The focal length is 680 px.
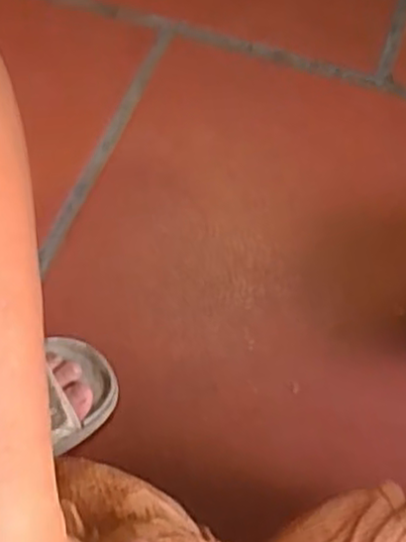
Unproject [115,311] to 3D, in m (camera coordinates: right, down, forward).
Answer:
(-0.079, 0.033, 0.635)

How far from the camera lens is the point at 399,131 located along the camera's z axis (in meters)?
0.690

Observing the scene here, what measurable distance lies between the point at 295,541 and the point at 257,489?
141 millimetres

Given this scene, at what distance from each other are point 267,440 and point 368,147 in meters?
0.300

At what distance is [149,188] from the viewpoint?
2.259ft

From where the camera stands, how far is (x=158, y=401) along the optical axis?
0.603 meters

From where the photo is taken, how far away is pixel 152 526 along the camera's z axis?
413mm

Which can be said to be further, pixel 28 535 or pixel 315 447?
pixel 315 447

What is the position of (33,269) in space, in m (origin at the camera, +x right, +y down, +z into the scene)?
(-0.068, -0.002, 0.278)

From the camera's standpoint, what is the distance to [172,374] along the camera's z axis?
2.010ft

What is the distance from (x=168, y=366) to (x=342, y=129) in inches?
11.69

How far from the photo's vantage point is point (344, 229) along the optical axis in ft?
2.170

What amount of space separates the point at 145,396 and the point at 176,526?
190mm

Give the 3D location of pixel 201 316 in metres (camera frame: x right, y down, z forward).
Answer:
(-0.001, 0.038, 0.638)

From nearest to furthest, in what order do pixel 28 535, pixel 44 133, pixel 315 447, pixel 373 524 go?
1. pixel 28 535
2. pixel 373 524
3. pixel 315 447
4. pixel 44 133

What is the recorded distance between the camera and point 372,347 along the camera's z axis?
0.613m

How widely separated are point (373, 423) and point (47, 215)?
35.4cm

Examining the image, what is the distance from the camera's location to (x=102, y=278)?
649 millimetres

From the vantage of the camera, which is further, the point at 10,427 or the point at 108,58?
the point at 108,58

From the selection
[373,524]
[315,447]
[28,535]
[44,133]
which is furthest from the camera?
[44,133]

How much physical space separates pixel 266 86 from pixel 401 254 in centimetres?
22.8

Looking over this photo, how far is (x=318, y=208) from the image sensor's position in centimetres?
67.2
